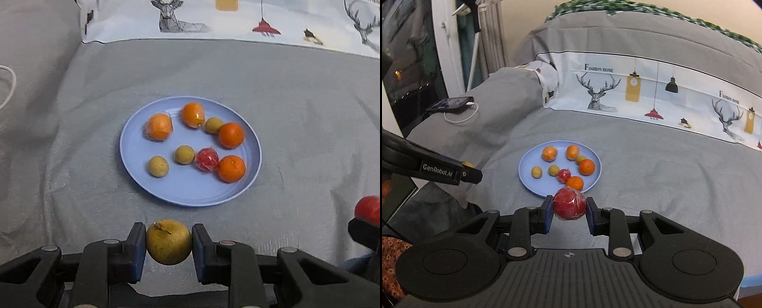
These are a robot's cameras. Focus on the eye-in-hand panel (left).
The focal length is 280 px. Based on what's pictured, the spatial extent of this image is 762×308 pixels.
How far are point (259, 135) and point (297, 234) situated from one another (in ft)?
0.566

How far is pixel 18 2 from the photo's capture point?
372 mm

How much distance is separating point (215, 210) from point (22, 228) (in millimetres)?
235

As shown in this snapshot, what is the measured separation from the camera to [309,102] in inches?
20.49

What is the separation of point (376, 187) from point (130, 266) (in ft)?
1.489

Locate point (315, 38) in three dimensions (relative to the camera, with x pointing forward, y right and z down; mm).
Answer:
(693, 355, -325)

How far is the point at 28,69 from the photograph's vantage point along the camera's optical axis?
31.2cm

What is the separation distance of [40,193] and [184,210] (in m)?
0.186

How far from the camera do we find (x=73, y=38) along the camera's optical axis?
0.465 m

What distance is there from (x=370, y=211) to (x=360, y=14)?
2.710 feet

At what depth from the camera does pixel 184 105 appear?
441 millimetres

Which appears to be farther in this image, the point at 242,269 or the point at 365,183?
the point at 365,183

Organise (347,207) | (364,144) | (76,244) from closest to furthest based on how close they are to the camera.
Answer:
1. (76,244)
2. (347,207)
3. (364,144)

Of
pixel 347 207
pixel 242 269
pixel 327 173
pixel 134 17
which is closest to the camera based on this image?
pixel 242 269

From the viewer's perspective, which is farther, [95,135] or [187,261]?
[95,135]

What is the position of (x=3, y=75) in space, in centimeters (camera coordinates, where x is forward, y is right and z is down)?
(26.6, -21.2, -9.2)

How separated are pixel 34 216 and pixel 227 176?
0.810 feet

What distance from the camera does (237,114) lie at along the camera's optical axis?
440 mm

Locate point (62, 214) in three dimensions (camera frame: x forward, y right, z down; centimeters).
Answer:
(32.3, -15.9, 7.6)

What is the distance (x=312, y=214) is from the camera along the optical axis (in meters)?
0.364

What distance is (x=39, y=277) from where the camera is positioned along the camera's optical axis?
2.72 inches

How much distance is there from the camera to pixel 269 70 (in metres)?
0.571

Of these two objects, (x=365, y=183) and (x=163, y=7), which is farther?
(x=163, y=7)
